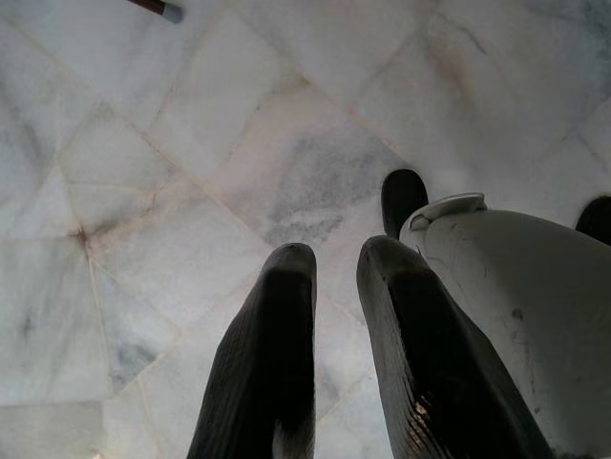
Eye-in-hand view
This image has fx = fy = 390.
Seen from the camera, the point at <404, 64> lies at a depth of 0.610 m.
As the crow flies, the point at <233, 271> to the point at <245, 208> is 0.111 m.
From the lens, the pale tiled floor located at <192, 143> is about 0.673 m away.
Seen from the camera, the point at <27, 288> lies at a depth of 0.734 m.
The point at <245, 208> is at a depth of 0.663 m.
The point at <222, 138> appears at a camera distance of 0.662 m.
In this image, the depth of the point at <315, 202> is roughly 0.646 m.
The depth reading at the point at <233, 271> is 0.677 m.
